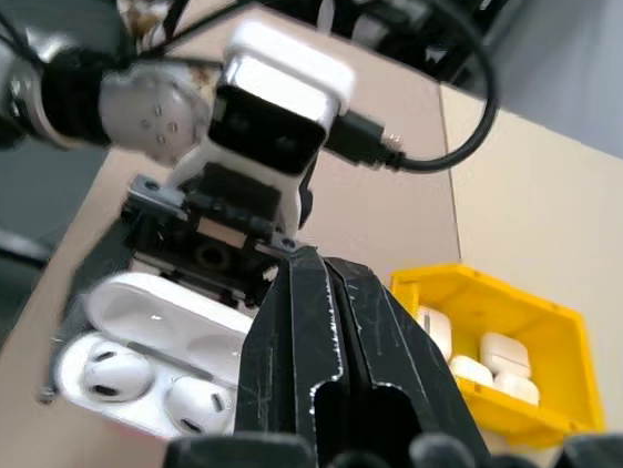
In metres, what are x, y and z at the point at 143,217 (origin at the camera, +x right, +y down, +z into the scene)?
(-0.062, -0.006, 0.159)

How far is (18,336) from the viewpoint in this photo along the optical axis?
29.8 centimetres

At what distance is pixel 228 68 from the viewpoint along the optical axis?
145mm

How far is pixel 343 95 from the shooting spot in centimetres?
15.5

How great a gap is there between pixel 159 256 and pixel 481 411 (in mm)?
312

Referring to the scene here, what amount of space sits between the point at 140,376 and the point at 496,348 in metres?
0.383

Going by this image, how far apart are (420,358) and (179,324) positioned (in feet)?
0.246

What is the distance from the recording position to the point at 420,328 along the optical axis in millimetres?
70

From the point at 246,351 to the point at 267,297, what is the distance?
0.012 metres

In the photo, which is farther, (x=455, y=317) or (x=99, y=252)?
(x=455, y=317)

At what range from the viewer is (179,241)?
16.5cm

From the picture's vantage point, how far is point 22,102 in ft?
0.890

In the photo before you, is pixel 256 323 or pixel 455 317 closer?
pixel 256 323

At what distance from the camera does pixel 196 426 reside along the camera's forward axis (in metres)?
0.116

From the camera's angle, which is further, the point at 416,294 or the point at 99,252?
the point at 416,294

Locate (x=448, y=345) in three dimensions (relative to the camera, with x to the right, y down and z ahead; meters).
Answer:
(0.123, 0.101, 0.399)

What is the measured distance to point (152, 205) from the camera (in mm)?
156
